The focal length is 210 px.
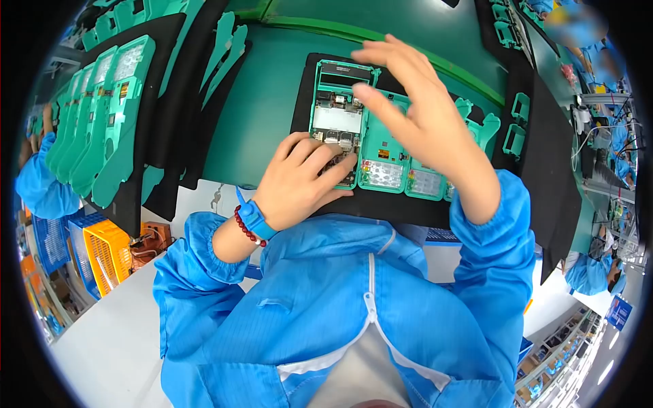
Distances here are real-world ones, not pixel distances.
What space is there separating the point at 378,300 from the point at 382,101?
0.202 metres

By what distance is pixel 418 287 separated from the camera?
225 millimetres

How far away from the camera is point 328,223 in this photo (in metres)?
0.378

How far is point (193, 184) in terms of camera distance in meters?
0.276

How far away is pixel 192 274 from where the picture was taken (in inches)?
9.02

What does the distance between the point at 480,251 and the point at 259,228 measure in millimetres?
282

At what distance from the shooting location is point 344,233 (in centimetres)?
36.7

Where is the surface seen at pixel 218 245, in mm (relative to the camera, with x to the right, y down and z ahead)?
(-161, 55, 251)

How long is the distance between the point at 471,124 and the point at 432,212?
182 millimetres

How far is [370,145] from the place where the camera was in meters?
0.296

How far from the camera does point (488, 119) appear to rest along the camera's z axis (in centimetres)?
27.2

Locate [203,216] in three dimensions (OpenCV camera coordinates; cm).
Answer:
(-19.9, 1.7, 27.0)

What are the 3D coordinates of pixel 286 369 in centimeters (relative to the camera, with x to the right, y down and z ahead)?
(-4.3, 14.5, 13.9)

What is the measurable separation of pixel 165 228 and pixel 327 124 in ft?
3.881

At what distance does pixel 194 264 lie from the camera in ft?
0.749

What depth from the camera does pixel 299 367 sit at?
142mm
